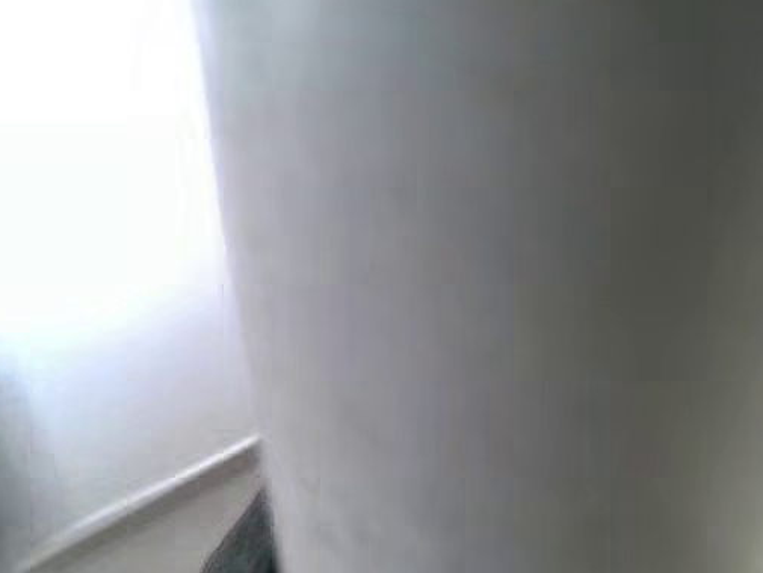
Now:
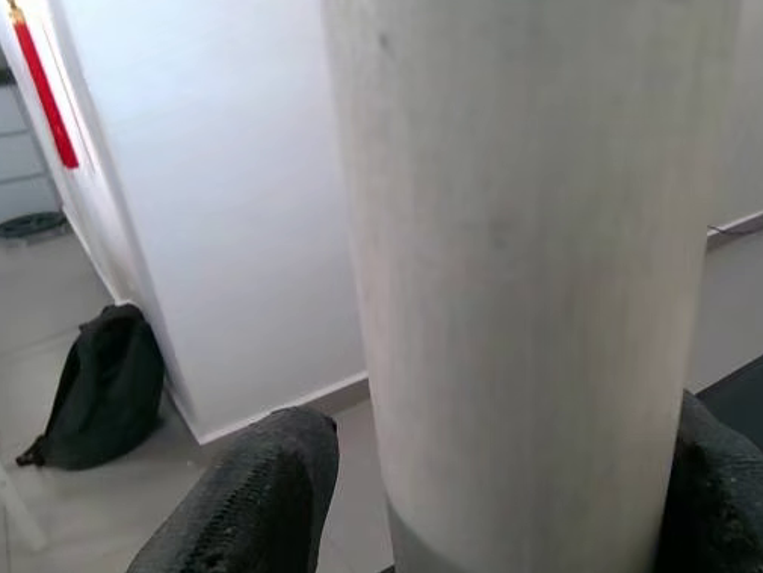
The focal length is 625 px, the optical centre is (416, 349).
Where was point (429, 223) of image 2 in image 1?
out of view
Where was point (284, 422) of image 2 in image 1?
on the gripper
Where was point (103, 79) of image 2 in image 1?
out of view
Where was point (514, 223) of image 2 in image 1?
out of view
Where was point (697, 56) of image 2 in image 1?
moved
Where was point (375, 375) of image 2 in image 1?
moved
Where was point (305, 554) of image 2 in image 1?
on the gripper
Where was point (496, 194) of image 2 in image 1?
out of view
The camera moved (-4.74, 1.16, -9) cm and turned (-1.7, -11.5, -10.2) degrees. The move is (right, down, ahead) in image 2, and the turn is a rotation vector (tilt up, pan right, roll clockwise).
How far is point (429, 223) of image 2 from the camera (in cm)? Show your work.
Same point in image 1: out of view, so can't triangulate
Depth ≈ 5.6 cm
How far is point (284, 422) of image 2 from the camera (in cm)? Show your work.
Same point in image 1: it moves with the camera, so can't triangulate
Depth ≈ 8.8 cm
